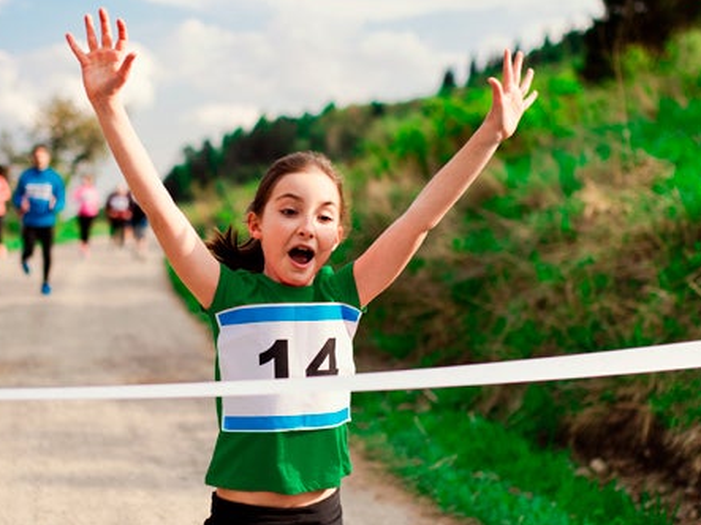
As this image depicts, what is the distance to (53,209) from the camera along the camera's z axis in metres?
11.5

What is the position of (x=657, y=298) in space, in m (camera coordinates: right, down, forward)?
(2.13, 0.25, 5.93)

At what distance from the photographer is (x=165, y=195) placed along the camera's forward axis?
2.18 meters

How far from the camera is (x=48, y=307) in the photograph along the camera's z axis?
37.6 feet

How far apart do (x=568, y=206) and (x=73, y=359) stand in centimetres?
504

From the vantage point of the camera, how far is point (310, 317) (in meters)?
2.27

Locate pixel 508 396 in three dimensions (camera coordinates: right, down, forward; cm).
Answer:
(125, 106, 669)

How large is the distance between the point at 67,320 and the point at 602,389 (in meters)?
7.10

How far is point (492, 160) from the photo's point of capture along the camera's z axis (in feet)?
35.7

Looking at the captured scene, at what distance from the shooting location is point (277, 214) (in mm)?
2292

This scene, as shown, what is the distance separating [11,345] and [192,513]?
5.21 metres

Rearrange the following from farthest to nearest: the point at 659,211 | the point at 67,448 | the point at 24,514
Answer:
the point at 659,211 > the point at 67,448 > the point at 24,514

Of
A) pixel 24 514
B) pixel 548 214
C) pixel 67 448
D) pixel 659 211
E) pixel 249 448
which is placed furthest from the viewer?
pixel 548 214

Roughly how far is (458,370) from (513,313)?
16.8ft

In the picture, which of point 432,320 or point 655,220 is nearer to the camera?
point 655,220

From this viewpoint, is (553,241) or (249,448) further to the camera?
(553,241)

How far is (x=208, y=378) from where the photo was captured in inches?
320

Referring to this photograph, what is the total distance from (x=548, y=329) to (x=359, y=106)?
50714mm

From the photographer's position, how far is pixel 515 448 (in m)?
5.74

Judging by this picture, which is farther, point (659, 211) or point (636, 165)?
point (636, 165)

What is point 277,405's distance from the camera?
2176 mm

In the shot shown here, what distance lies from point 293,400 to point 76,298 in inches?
435

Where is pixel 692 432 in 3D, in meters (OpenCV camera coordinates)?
(2.03, 1.01, 5.11)
